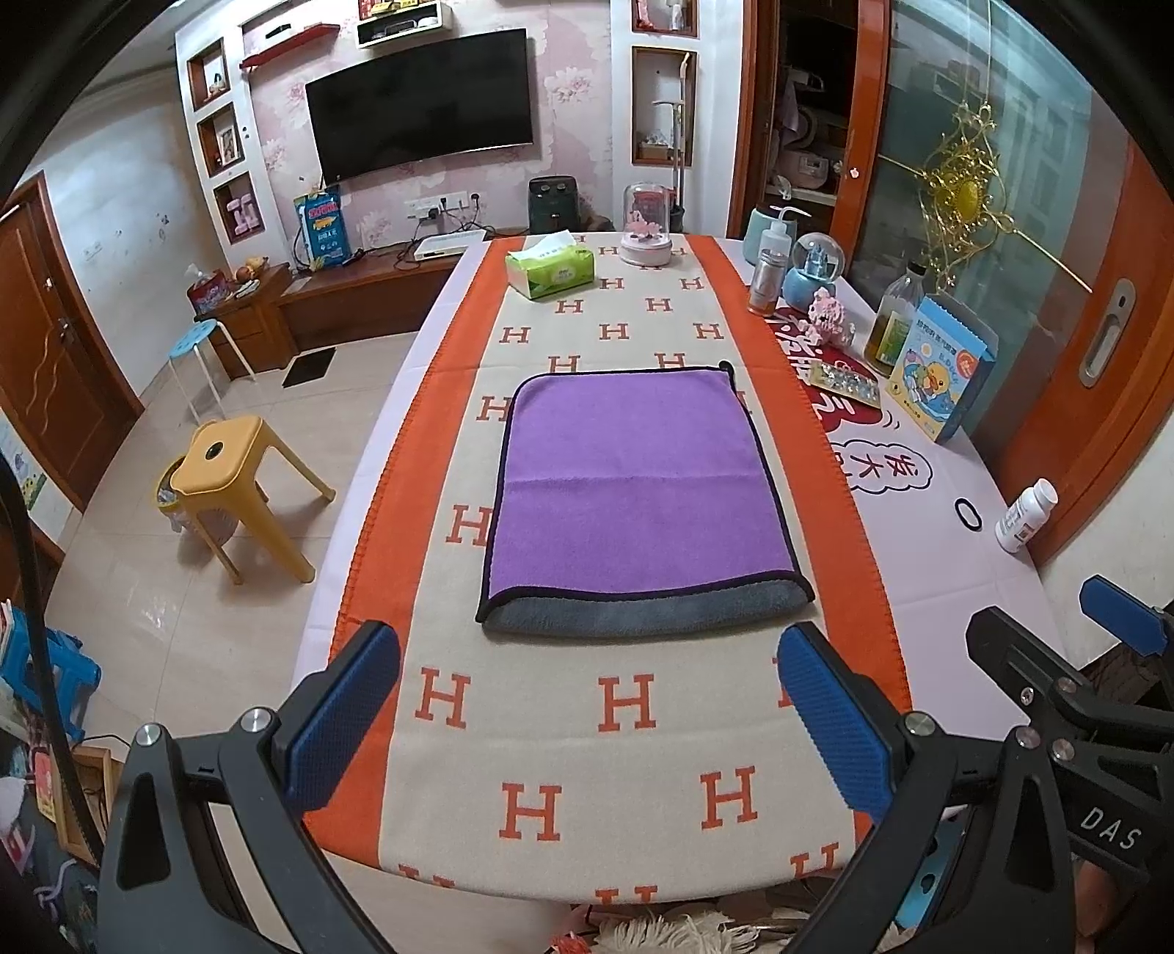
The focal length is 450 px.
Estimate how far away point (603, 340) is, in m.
0.636
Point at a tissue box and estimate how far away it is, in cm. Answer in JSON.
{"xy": [556, 263], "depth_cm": 69.7}
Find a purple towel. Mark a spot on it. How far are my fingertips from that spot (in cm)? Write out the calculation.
Where the fingertips would meet: pixel (583, 614), depth ~ 13.1 cm
Purple towel: pixel (637, 514), depth ~ 43.9 cm
Forward = object depth - fingertip depth = 43.9 - 13.1 = 30.8 cm
Right of the fingertips ~ 5.2 cm
Down from the fingertips ~ -1.7 cm
Total distance = sqrt(forward**2 + right**2 + down**2) = sqrt(30.8**2 + 5.2**2 + (-1.7)**2) = 31.3 cm
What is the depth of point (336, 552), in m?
0.420
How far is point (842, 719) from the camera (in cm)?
7.4
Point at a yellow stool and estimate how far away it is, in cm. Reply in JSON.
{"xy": [218, 472], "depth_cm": 92.3}
